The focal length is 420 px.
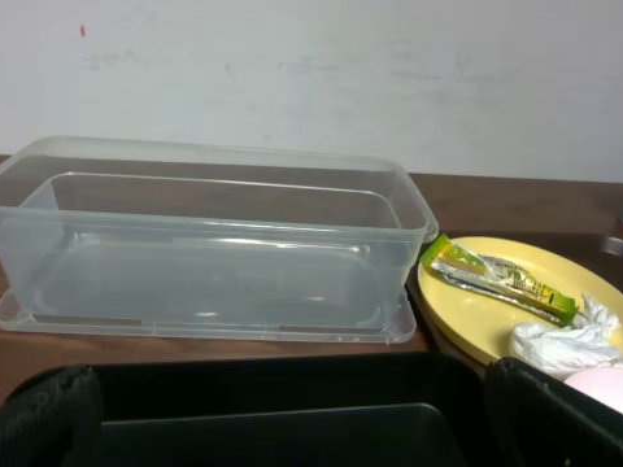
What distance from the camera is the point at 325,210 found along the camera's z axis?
0.404 metres

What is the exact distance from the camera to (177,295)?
0.302 meters

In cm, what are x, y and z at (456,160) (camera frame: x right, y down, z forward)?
(21.5, -10.9, 63.9)

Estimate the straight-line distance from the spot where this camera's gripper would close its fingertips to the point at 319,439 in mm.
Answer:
186

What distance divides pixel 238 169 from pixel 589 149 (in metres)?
0.565

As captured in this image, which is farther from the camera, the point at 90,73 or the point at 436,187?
the point at 436,187

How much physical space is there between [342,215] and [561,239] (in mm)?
275

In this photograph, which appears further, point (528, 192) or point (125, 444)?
point (528, 192)

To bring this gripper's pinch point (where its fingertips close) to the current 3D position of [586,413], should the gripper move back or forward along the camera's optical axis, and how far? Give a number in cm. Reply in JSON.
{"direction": "back", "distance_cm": 2.6}

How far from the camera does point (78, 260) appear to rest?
280mm

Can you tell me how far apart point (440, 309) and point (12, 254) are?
13.18 inches

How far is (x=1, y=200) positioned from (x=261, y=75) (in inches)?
13.47

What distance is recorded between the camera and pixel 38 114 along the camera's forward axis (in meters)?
0.531

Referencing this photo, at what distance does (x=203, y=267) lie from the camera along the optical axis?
28.8 cm

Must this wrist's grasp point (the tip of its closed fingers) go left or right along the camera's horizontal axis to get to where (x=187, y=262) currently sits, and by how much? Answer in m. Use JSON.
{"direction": "left", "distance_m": 0.079}

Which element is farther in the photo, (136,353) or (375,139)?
(375,139)

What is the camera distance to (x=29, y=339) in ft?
0.976

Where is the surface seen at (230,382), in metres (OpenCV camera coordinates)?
(-0.049, 0.090, 0.253)

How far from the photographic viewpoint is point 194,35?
0.505 meters

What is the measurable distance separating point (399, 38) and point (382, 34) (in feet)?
0.074

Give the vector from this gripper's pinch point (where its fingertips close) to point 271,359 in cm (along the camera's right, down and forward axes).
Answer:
(-1.8, 4.2, 15.9)

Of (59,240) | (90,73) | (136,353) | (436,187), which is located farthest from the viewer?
(436,187)

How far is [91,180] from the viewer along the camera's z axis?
380 mm

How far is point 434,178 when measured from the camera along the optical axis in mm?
633

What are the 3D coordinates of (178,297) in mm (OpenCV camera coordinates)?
(-97, 47, 303)

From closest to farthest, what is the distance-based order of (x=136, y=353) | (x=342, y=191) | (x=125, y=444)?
(x=125, y=444) → (x=136, y=353) → (x=342, y=191)

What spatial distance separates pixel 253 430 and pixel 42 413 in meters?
0.205
